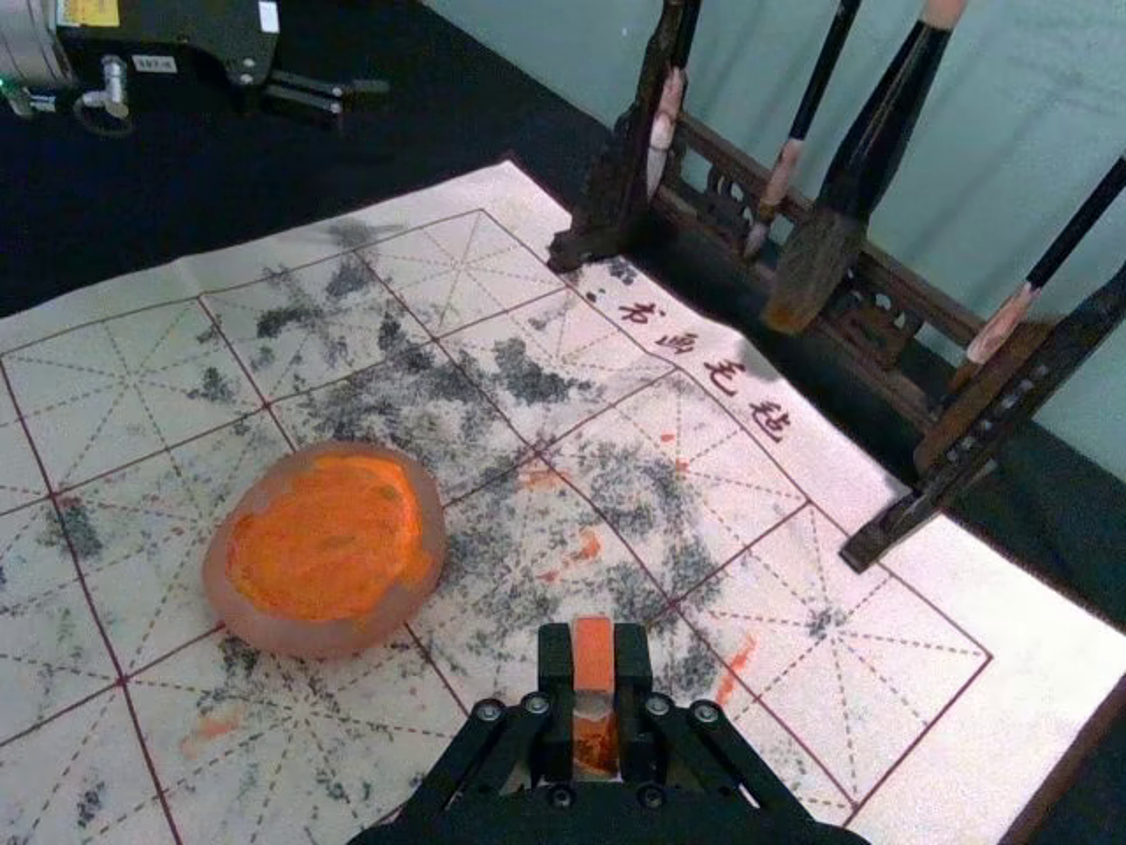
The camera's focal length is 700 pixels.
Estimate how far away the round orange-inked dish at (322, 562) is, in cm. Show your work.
Actual size ≈ 10.0 cm
Edge pixels: (245, 638), (418, 465)
Apparent size = √((418 - 245)² + (638 - 465)²) = 245 px
Depth = focal length · actual size / apparent size = 700 · 10.0 / 245 = 28.6 cm
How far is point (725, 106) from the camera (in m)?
0.485
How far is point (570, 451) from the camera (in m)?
0.348
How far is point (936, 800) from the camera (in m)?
0.259
